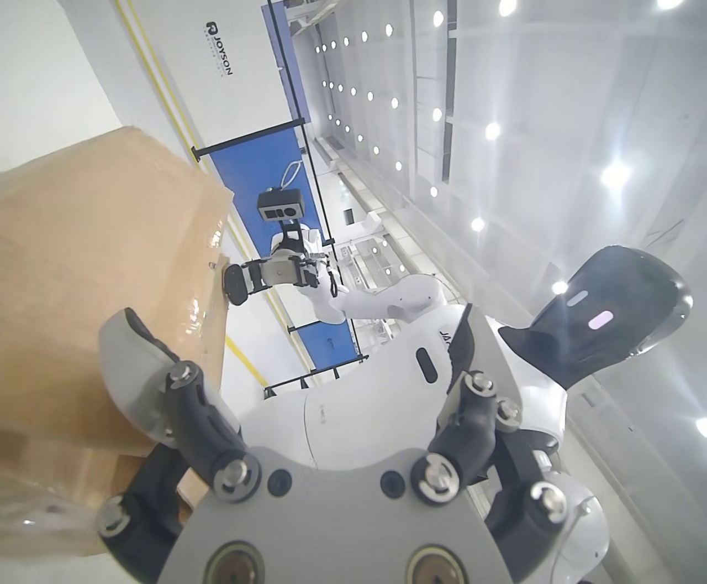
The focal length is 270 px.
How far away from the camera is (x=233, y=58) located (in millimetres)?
2147

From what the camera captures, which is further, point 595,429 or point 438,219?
point 438,219

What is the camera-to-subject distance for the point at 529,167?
3.896 meters

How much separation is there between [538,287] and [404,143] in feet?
13.420

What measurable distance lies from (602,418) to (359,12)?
846.9 centimetres

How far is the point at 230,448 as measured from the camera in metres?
0.068

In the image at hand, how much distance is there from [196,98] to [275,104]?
70.9cm

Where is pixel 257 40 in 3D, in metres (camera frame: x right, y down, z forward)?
(-0.679, -2.165, 2.096)

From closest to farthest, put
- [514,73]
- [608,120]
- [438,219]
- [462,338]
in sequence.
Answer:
[462,338] < [608,120] < [514,73] < [438,219]

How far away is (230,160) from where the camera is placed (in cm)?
269.6

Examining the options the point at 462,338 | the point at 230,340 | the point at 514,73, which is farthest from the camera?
the point at 514,73

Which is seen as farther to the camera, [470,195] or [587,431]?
[470,195]

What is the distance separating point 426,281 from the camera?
62.4 centimetres

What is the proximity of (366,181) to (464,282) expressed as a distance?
3.690 meters

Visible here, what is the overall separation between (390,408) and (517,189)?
16.726ft

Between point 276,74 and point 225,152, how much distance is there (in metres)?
0.871

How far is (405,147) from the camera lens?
5.876 metres

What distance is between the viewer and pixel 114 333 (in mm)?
80

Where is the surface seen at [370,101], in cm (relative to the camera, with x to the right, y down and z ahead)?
(78.6, -467.9, 615.6)

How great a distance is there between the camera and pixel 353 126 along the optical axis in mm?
6876

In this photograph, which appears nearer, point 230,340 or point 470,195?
point 230,340

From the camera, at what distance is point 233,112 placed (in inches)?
94.82

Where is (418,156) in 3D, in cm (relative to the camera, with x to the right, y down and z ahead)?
(177.2, -307.2, 569.6)
